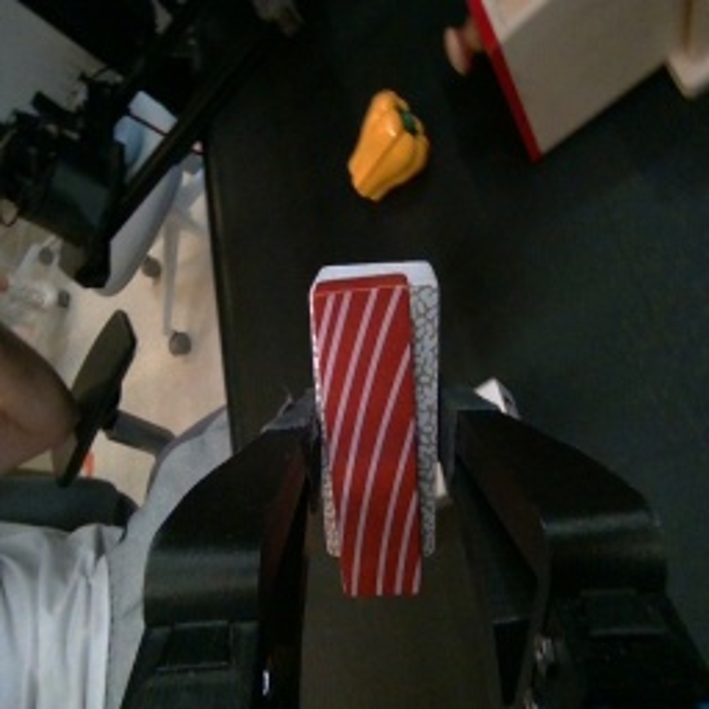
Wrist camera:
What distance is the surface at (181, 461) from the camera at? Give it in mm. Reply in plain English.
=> Looking through the camera, the surface at (181, 461) is about 775 mm away.
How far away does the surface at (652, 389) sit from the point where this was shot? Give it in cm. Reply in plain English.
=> From the lens, the surface at (652, 389) is about 26.4 cm away.
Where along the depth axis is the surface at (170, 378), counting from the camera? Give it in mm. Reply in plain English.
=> The surface at (170, 378) has a depth from the camera of 2100 mm.
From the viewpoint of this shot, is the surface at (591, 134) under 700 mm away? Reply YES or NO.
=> YES
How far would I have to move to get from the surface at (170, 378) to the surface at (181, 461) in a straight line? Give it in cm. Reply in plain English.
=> The surface at (170, 378) and the surface at (181, 461) are 144.8 cm apart.
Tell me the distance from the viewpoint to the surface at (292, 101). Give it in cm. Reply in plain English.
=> In this image, the depth of the surface at (292, 101) is roughly 55.3 cm.
